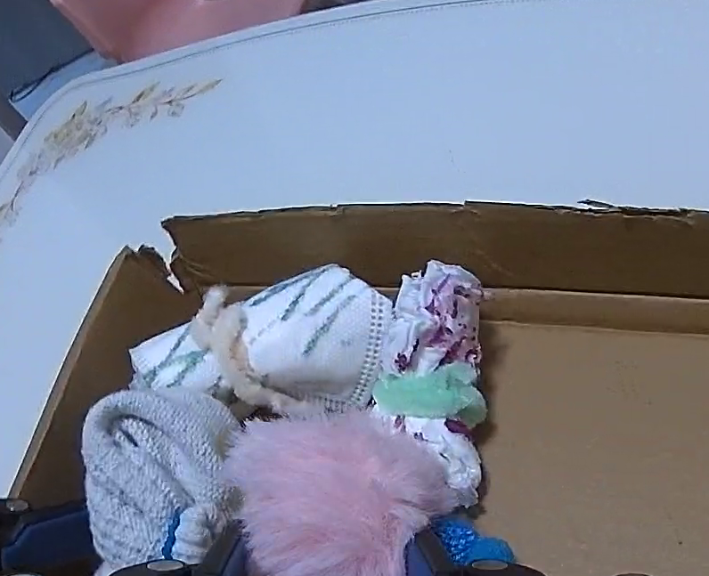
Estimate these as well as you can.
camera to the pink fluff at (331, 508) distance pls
Approx. 12.5 centimetres.
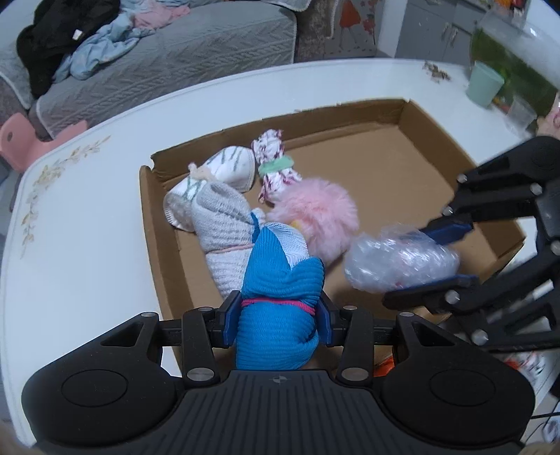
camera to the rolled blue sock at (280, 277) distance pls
Approx. 12.7 centimetres.
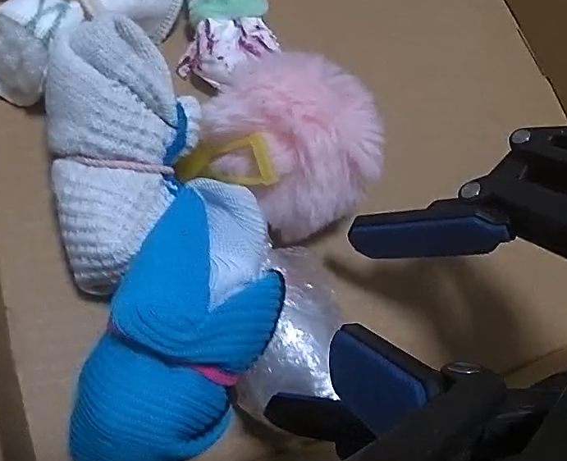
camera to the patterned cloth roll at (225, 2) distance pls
Approx. 23.9 centimetres.
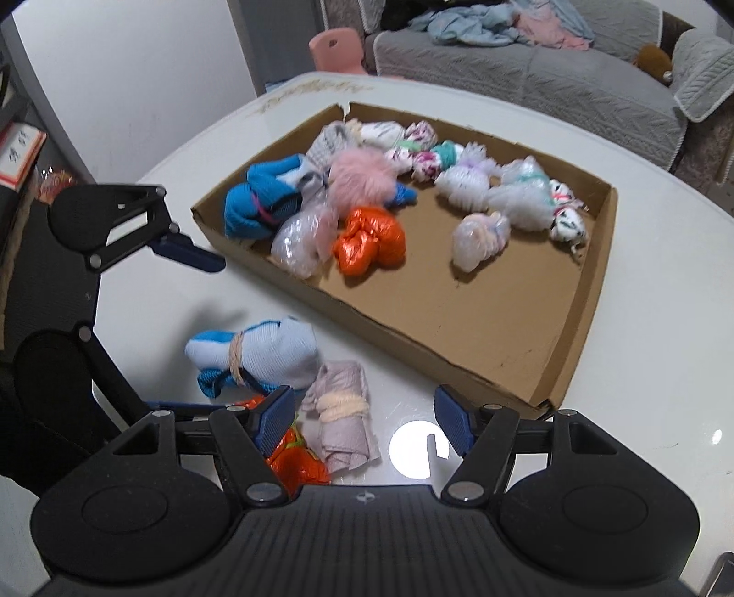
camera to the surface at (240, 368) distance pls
Approx. 19.3 centimetres.
